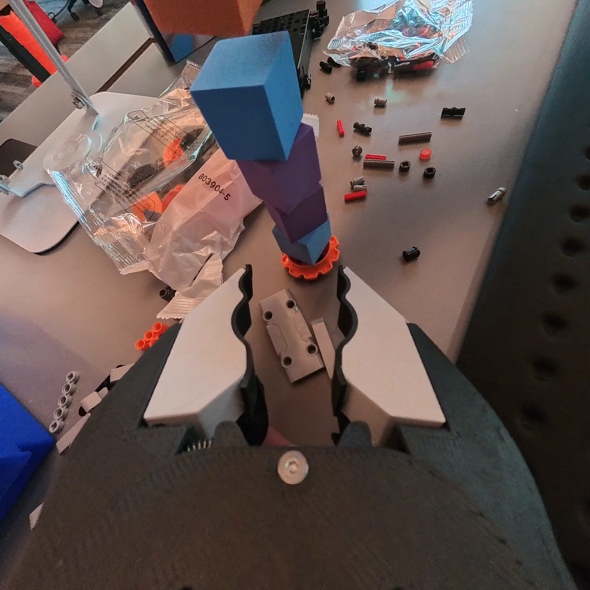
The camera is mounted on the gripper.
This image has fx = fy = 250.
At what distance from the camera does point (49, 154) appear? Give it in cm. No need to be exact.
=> Around 29 cm.
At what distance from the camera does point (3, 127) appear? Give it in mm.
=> Its depth is about 379 mm.
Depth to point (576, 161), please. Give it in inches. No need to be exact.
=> Somewhere near 5 in.
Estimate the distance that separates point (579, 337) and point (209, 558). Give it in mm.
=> About 156 mm apart.
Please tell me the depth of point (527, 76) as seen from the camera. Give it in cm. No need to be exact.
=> 19 cm or so.
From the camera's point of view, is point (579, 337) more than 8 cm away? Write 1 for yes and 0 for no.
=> 1
